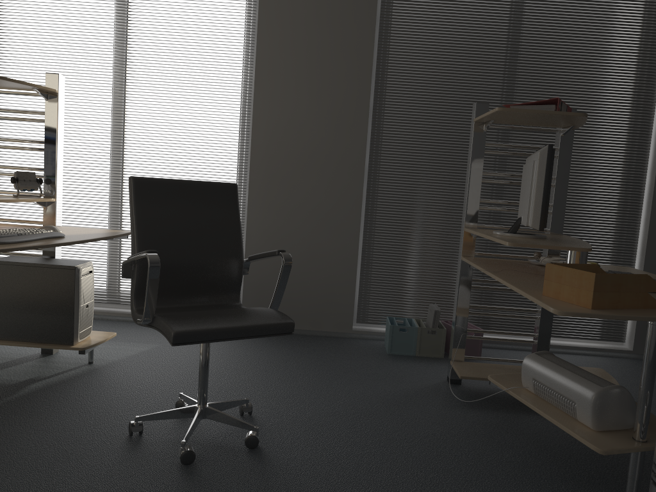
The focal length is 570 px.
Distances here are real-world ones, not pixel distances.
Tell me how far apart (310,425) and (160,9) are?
2.99m

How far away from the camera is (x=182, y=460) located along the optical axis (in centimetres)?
209

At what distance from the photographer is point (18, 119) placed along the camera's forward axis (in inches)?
123

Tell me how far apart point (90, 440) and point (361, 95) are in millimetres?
2703

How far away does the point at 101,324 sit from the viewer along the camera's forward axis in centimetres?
394

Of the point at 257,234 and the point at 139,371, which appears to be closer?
the point at 139,371

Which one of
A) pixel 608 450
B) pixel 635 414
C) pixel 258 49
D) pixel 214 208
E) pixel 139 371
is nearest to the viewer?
pixel 608 450

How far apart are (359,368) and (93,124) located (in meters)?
2.59

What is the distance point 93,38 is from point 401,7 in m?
2.14

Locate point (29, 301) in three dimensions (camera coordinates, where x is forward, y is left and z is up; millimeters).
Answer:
(2960, 1557, -289)

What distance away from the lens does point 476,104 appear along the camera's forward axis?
120 inches

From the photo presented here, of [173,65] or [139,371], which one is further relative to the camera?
[173,65]

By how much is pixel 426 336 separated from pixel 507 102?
1.71 meters

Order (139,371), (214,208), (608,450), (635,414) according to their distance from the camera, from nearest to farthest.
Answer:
(608,450), (635,414), (214,208), (139,371)

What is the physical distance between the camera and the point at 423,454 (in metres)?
2.33

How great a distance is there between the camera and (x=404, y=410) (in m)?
2.78

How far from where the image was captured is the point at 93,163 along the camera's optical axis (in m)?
4.04

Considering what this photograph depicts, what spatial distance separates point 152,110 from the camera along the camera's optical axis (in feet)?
13.1

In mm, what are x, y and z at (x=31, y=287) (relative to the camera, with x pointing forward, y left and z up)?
(2952, 1539, -218)

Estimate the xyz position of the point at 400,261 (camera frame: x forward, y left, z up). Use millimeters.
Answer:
(4074, -521, -113)

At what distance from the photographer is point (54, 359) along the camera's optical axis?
3163 millimetres

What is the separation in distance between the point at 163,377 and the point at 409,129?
2300 millimetres

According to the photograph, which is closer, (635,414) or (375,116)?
(635,414)
